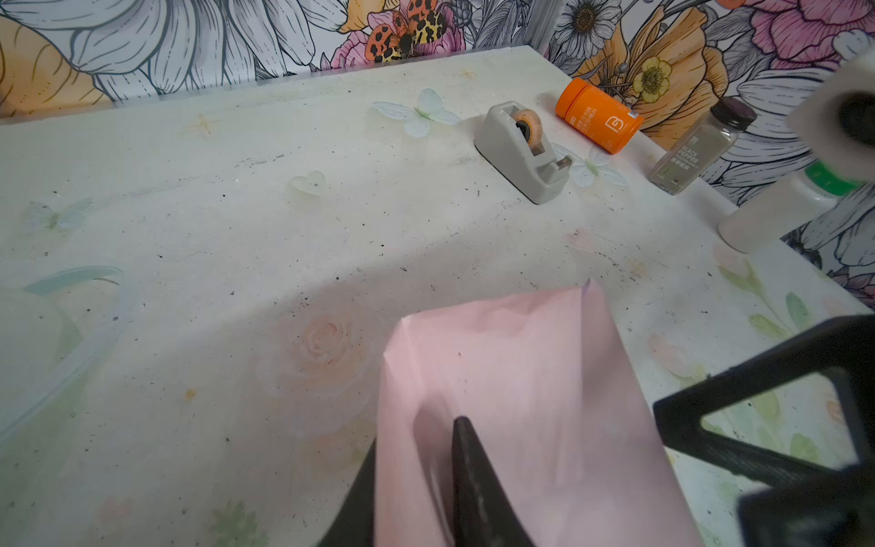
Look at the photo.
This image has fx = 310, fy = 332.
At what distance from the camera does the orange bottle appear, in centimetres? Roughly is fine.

42

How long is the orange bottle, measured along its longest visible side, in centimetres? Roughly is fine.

11

